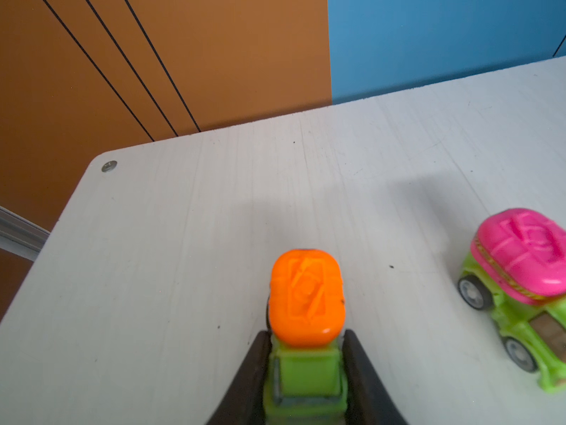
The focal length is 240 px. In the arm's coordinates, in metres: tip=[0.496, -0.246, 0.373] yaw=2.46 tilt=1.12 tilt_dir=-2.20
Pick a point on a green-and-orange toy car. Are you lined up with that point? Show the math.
Green-and-orange toy car: at (565, 325)
Where the gripper would land if lowered vertically: (304, 345)
Gap right in the image ≈ 0.080 m
Gap up in the image ≈ -0.001 m
Image right, in the arm's axes = (cos(yaw), sin(yaw)) = (cos(2.46), sin(2.46)) = (-0.777, 0.630)
Image up, in the arm's axes = (-sin(yaw), cos(yaw)) = (-0.630, -0.777)
Move = gap right * image right + gap up * image up = 0.080 * (-0.777, 0.630) + (-0.001) * (-0.630, -0.777) = (-0.062, 0.051) m
Target = tip + move = (0.496, -0.246) + (-0.062, 0.051) = (0.434, -0.195) m
Length of the move = sqrt((-0.062)^2 + 0.051^2) = 0.080 m
Lined up (within 0.02 m)? 0.080 >= 0.02, so no
